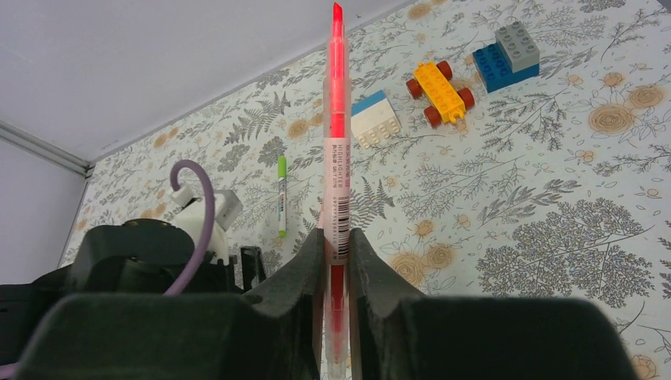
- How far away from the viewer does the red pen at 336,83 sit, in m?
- 0.120 metres
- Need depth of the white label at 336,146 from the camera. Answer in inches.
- 4.8 inches
